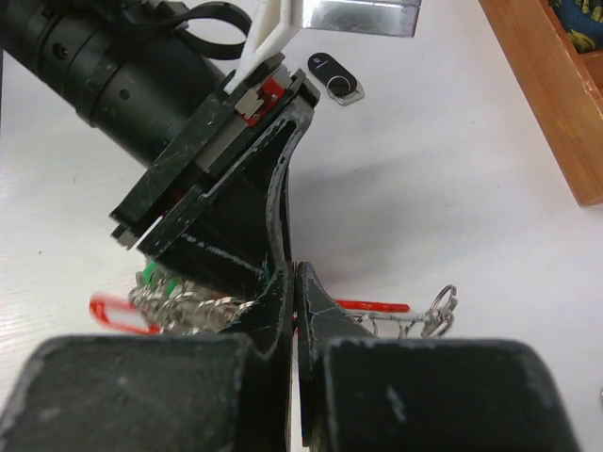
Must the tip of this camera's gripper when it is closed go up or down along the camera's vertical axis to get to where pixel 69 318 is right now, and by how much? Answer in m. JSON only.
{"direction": "down", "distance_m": 0.044}

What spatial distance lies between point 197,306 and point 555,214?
0.799 ft

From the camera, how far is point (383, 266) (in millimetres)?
246

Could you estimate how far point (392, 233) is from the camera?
0.253m

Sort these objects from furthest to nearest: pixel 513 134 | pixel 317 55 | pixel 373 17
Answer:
pixel 317 55, pixel 513 134, pixel 373 17

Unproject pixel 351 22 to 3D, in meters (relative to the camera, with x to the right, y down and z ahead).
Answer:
(0.017, -0.067, 0.120)

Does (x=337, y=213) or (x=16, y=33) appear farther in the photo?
(x=337, y=213)

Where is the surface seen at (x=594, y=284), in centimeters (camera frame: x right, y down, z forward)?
(19.0, 3.7, 23.7)

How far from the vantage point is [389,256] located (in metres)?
0.248

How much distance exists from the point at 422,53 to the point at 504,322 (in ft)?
0.712

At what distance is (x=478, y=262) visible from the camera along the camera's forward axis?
24.4cm

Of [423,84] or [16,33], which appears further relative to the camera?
[423,84]

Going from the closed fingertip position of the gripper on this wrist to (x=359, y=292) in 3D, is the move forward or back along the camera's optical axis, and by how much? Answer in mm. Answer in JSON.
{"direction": "forward", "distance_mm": 92}

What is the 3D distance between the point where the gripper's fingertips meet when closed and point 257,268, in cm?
4.0

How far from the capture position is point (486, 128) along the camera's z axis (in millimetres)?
276

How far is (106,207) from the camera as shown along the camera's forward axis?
26.9cm

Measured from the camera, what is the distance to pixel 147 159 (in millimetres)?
151

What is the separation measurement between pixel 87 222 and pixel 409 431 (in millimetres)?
289

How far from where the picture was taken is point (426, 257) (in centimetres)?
24.7

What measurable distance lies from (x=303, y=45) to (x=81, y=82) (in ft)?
0.705

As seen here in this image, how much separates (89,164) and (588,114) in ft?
1.145

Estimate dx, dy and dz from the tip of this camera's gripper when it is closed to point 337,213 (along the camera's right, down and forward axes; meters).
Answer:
(0.027, -0.027, 0.110)

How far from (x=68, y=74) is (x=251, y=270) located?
11.1 cm

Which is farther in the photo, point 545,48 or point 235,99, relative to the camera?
point 545,48

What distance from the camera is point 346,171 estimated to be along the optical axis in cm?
26.9

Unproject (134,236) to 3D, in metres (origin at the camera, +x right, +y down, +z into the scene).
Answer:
(-0.070, 0.004, 0.154)

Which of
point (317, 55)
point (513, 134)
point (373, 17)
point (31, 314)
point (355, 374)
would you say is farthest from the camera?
point (317, 55)
